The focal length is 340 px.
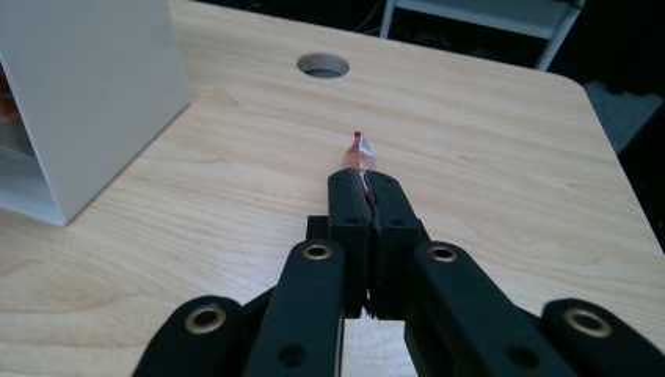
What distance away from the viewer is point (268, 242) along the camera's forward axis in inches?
7.21

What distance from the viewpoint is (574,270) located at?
0.19 metres

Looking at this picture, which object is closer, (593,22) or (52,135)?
(52,135)

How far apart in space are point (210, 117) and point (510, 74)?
291 mm

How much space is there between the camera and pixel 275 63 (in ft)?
1.03

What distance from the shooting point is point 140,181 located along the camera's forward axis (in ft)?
0.67

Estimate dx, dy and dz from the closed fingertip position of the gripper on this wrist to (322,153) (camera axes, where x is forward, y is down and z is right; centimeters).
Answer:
(12.4, -3.1, -1.5)

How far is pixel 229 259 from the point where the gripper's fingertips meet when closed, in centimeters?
9.2

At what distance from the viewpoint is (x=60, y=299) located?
0.15 metres

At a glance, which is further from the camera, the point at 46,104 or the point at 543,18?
the point at 543,18

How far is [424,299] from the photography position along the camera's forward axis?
0.07 metres

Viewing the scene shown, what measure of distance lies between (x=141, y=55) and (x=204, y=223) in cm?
10.8

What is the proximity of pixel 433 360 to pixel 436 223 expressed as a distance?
14.1 cm

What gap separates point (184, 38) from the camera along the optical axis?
334 millimetres

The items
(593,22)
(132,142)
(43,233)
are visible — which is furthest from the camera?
(593,22)

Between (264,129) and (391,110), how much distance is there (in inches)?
4.10

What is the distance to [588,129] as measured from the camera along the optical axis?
286 millimetres

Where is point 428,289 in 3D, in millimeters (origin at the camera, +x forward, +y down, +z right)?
(65, 20, 19)

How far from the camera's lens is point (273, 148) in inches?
9.26

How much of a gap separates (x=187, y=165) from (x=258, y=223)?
2.60 inches

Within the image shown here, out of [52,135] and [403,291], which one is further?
[52,135]

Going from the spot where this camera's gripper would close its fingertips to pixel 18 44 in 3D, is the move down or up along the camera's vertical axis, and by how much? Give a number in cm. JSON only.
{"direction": "up", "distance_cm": 6.4}

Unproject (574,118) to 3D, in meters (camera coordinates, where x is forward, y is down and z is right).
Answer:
(0.296, -0.061, 0.213)

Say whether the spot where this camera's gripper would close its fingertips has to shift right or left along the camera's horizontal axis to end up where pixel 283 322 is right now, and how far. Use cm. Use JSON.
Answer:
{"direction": "left", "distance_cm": 1.7}

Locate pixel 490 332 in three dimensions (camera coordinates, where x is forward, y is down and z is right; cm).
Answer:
(5.2, 2.2, 2.4)

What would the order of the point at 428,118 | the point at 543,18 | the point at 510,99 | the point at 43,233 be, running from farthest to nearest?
the point at 543,18
the point at 510,99
the point at 428,118
the point at 43,233

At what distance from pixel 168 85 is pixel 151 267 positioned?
12.8cm
